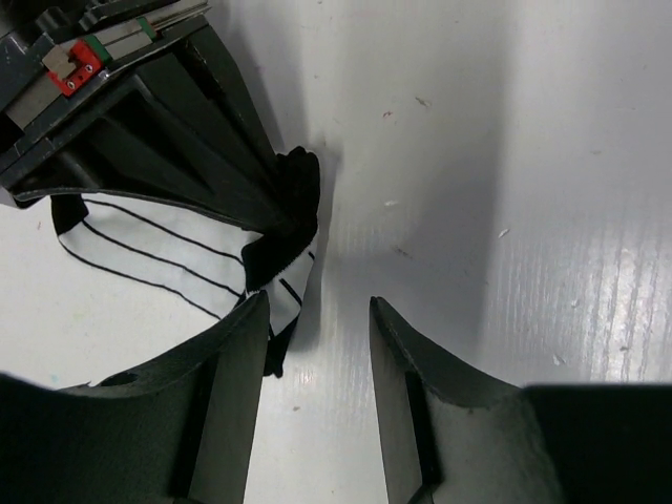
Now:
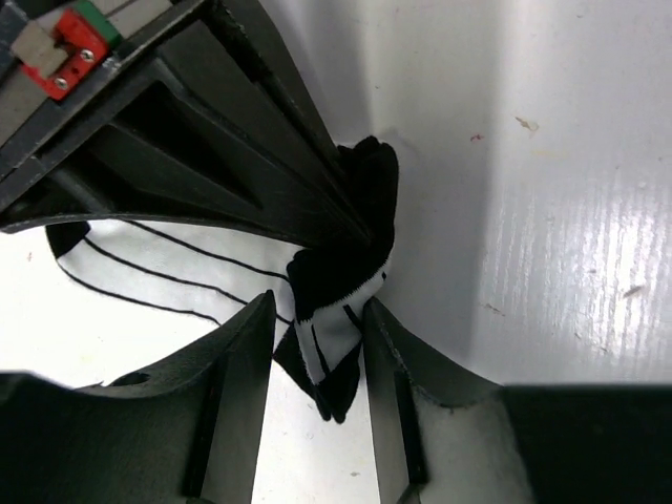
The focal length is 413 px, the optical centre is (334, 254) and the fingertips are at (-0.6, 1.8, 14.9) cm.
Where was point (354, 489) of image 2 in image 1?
[296, 420]
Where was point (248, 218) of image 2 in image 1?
[204, 202]
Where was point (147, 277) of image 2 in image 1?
[130, 254]
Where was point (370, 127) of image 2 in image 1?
[304, 116]
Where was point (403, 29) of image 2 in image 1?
[335, 33]
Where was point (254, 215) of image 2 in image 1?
[208, 200]
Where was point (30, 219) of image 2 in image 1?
[39, 189]
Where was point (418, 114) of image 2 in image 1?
[345, 100]
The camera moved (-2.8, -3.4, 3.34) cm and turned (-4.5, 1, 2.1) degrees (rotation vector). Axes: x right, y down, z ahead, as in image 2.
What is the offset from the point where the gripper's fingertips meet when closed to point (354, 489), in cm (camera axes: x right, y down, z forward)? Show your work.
Match in image 1: (296, 420)
Lens distortion: small
Corrected for the turn = (296, 420) rotated by (4.5, -1, -2.1) degrees = (295, 385)
Shift in y = 385 - 489 = -104 px
Pixels from centre = 385 - 254 = 131 px
Depth = (focal length * move down - pixels from centre * move ahead) / shift = (413 * (-3.4) - 131 * 3.34) / (-104) = (-1404.2 - 437.54) / (-104) = -1841.74 / (-104) = 17.7 cm
Right of the camera = (x - centre x) * depth / focal length = (354 - 334) * 17.7 / 413 = 0.9 cm
Down from the camera = (y - centre y) * depth / focal length = (489 - 254) * 17.7 / 413 = 10.1 cm
From the fingertips = (right, down, depth) - fingertips = (0.9, 10.1, 17.7) - (-0.6, 1.8, 14.9) = (1.5, 8.3, 2.8) cm
Between the fingers? no
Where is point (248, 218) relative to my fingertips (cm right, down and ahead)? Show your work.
Match in image 1: (204, 202)
Lens distortion: small
Corrected for the turn = (204, 202) rotated by (4.5, -1, -2.1) degrees = (192, 173)
Shift in x = 192 - 248 = -56 px
Pixels from centre = 192 - 334 = -142 px
Depth = (focal length * move right - pixels from centre * move ahead) / shift = (413 * (-2.8) - (-142) * 3.34) / (-56) = (-1156.4 - (-474.28)) / (-56) = -682.12 / (-56) = 12.2 cm
Right of the camera = (x - centre x) * depth / focal length = (248 - 334) * 12.2 / 413 = -2.5 cm
Down from the camera = (y - centre y) * depth / focal length = (218 - 254) * 12.2 / 413 = -1.1 cm
From the fingertips = (right, down, depth) - fingertips = (-2.5, -1.1, 12.2) - (-0.6, 1.8, 14.9) = (-1.9, -2.9, -2.7) cm
Between the fingers? no
